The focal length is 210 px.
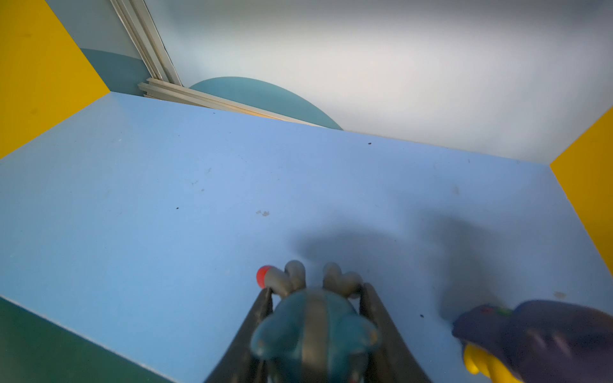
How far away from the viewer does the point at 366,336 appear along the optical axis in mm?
64

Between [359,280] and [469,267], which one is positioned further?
[469,267]

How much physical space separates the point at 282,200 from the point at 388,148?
0.365 feet

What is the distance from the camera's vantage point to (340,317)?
0.228 ft

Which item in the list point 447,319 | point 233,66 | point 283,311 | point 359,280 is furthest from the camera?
point 233,66

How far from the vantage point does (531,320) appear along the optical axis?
7.7 cm

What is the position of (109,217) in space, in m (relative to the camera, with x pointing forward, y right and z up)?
(0.167, -0.153, -0.028)

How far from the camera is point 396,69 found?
0.849 feet

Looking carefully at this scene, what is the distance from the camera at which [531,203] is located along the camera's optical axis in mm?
161

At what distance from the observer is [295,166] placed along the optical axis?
7.67 inches

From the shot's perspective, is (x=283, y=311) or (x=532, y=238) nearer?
(x=283, y=311)

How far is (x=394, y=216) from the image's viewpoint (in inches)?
6.19

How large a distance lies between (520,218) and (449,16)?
18.5 centimetres

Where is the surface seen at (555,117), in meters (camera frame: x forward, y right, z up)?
(0.224, 0.260, 0.060)

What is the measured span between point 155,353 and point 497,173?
0.872ft

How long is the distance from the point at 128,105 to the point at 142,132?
65 millimetres

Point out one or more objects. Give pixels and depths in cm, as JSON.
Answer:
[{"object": "blue board", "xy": [165, 199], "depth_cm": 17.6}]

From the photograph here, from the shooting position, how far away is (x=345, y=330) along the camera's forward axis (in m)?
0.07
